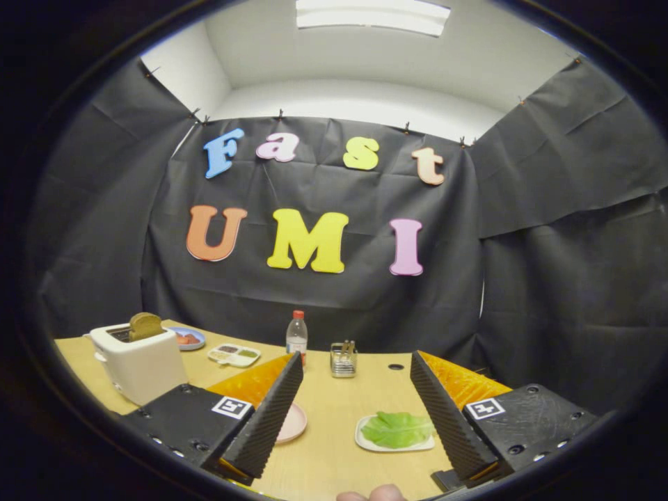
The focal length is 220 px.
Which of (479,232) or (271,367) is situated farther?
(479,232)

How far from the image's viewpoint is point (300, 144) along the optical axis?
107.9 cm

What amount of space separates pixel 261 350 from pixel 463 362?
3.130 feet

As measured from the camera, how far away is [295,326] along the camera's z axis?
1.926ft

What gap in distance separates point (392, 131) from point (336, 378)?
1389 mm

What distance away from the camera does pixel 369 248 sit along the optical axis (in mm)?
1022

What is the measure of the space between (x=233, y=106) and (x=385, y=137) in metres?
1.54

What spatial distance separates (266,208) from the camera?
103.0 centimetres

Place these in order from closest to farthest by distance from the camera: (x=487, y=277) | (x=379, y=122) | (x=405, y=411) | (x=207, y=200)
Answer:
(x=405, y=411)
(x=487, y=277)
(x=207, y=200)
(x=379, y=122)

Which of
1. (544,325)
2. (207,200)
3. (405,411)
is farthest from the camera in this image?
(207,200)

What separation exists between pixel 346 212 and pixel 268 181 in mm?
432

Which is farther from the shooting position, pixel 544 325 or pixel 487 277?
pixel 487 277

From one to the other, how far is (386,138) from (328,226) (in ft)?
2.25

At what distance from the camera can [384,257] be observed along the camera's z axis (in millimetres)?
1010

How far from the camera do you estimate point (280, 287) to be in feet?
3.21

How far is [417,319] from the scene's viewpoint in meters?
0.96

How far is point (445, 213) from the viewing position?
3.319 feet

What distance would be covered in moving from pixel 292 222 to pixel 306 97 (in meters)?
1.46

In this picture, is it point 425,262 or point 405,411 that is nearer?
point 405,411

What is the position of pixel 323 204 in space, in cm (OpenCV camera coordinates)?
(-5.1, -24.6, 104.4)

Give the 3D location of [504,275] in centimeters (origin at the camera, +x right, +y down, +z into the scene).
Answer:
(74.4, 12.8, 77.1)

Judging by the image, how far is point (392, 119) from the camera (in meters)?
1.15

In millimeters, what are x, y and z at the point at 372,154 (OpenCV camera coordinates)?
(189, -587, 1084)
